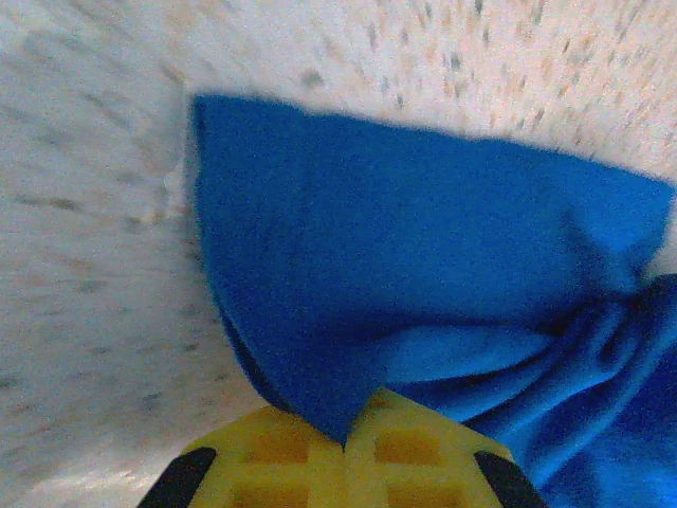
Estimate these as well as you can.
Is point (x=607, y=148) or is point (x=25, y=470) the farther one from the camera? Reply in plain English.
Of the two, point (x=607, y=148) and point (x=25, y=470), the farther is point (x=607, y=148).
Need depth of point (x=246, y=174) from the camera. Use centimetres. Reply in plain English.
From the viewpoint of this photo, point (x=246, y=174) is 7.7 centimeters away.
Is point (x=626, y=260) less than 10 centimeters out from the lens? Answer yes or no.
no
